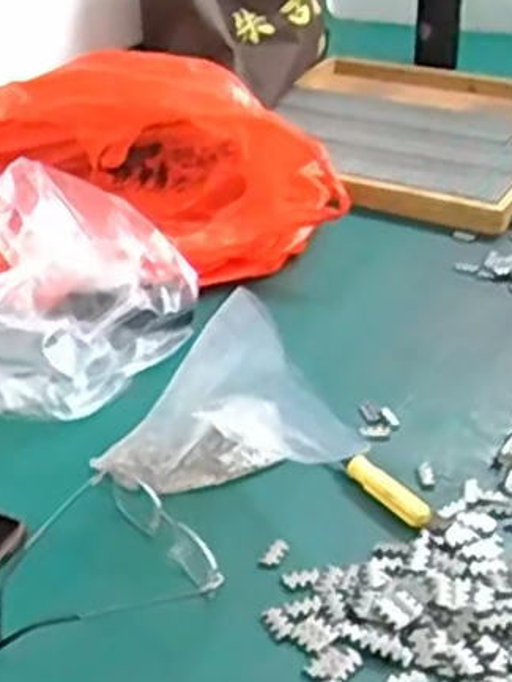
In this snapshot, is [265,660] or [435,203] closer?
[265,660]

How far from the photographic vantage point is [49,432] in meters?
0.774

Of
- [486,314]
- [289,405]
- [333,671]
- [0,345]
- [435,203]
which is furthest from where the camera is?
[435,203]

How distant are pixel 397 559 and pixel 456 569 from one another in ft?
0.114

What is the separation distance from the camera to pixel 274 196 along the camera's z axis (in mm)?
994

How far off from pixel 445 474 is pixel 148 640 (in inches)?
9.10

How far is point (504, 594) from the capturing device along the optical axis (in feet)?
1.922

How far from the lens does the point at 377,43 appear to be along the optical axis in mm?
1511

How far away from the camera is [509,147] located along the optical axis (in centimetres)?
107.5

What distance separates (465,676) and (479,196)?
569 mm

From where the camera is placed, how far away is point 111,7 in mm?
1199

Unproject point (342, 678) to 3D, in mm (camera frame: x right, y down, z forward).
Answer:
(46, 179, 554)

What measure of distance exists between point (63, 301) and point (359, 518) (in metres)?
0.318

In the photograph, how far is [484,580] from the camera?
0.600m

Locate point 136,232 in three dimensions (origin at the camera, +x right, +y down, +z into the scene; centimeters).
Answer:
(-10.7, -9.7, 90.8)

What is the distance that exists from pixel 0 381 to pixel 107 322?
3.76 inches

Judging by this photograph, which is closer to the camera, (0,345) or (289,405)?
(289,405)

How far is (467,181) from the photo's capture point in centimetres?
101.7

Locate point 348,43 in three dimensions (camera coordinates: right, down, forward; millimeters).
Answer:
(143, -459, 1546)

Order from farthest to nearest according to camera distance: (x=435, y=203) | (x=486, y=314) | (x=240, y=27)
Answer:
(x=240, y=27) → (x=435, y=203) → (x=486, y=314)

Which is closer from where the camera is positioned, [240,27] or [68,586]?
[68,586]

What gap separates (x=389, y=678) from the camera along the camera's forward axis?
55.3 centimetres

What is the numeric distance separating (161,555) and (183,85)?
1.750 ft
